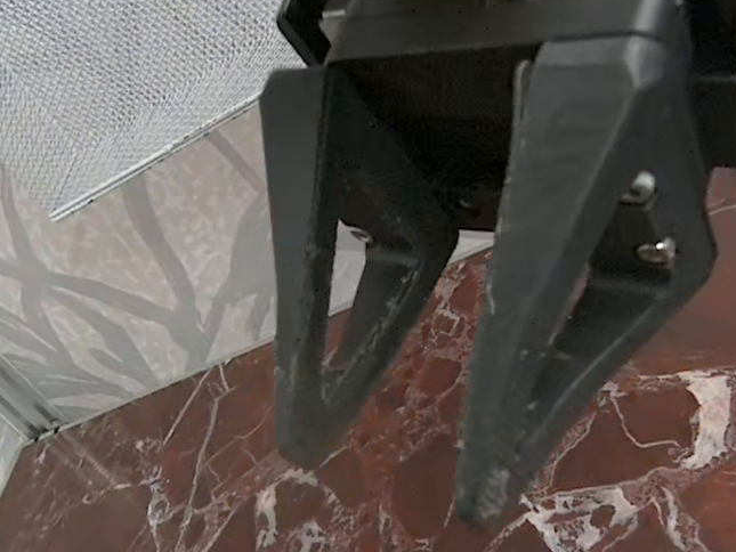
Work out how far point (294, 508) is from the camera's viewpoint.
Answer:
51.5 cm
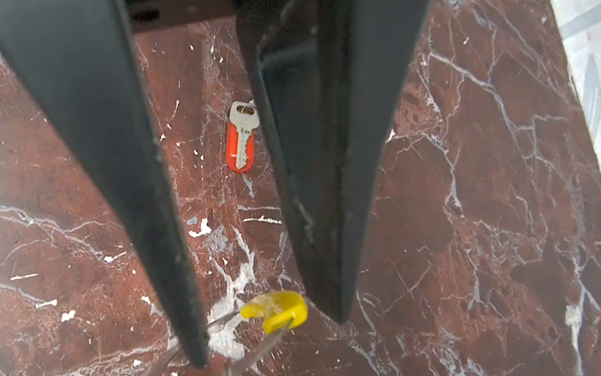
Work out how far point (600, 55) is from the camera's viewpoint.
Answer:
55.1 cm
